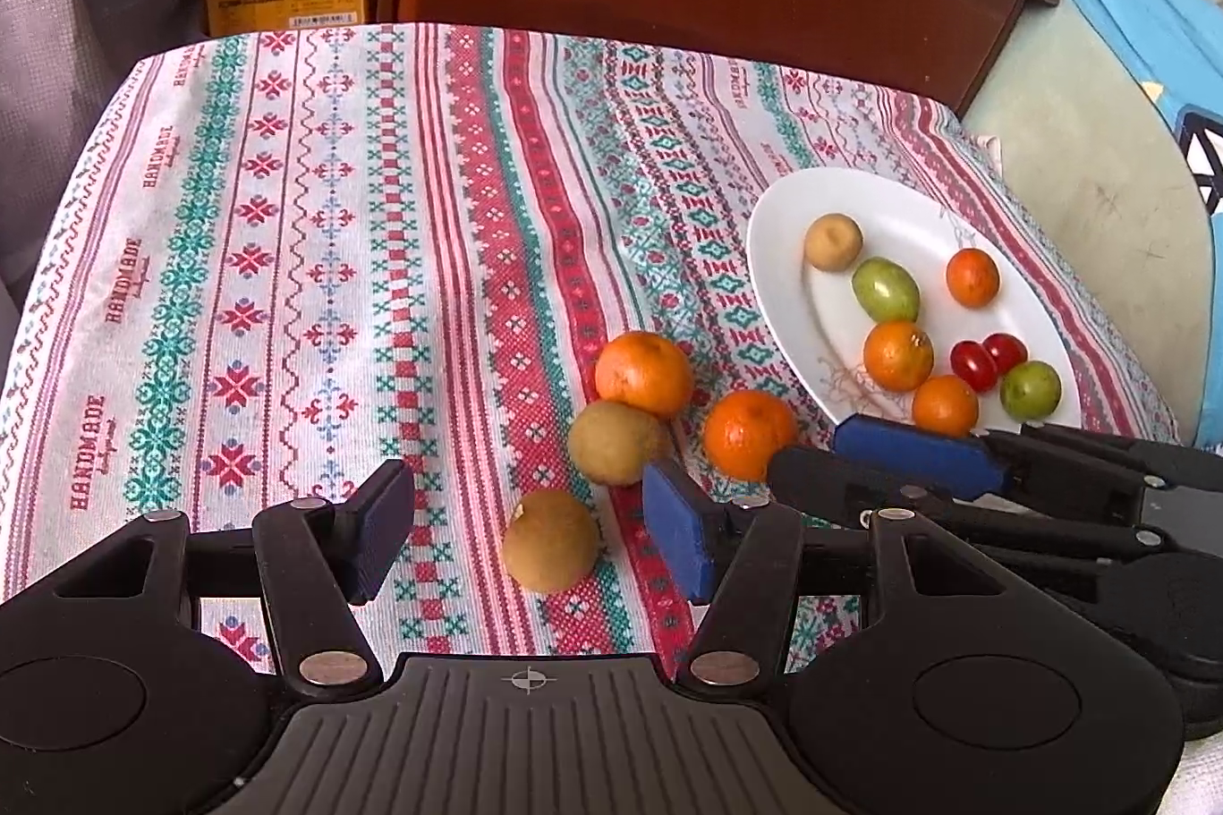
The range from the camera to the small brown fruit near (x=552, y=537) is 17 centimeters.
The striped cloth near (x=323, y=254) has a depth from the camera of 25 centimeters.
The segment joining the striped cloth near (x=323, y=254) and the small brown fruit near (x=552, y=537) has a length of 14 centimeters.
